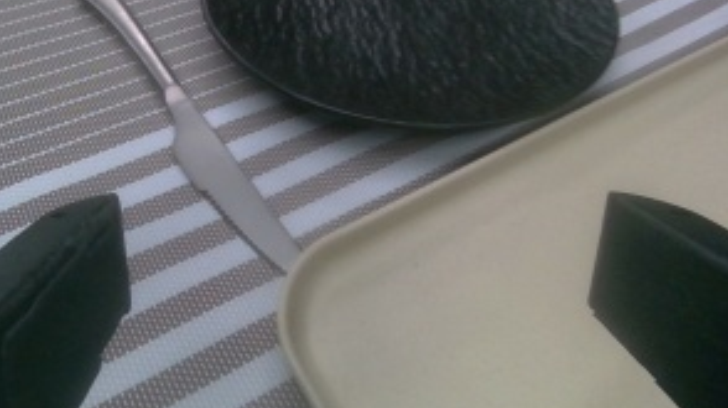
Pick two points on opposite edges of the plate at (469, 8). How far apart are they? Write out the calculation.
Physical size ≈ 20.5 cm
Edge pixels: (204, 8), (617, 8)
Size in the image = 617 - 204 = 413 px
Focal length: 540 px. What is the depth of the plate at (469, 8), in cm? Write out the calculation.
Distance = focal length * physical size / size in the image = 540 * 20.5 / 413 = 26.8 cm
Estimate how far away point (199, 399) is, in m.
0.167
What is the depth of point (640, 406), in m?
0.168
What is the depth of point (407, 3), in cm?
28.8
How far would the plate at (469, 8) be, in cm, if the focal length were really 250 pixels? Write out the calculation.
Distance = focal length * physical size / size in the image = 250 * 20.5 / 413 = 12.4 cm
